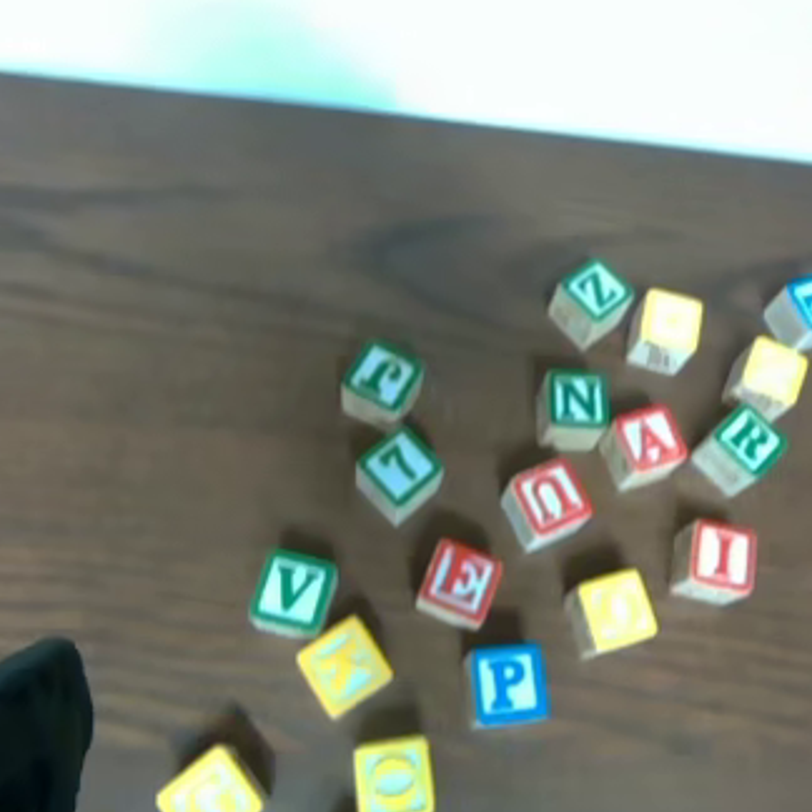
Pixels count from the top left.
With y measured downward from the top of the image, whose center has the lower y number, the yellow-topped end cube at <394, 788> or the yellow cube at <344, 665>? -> the yellow cube
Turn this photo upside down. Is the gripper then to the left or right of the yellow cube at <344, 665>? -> left
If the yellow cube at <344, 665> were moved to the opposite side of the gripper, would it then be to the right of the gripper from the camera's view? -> yes
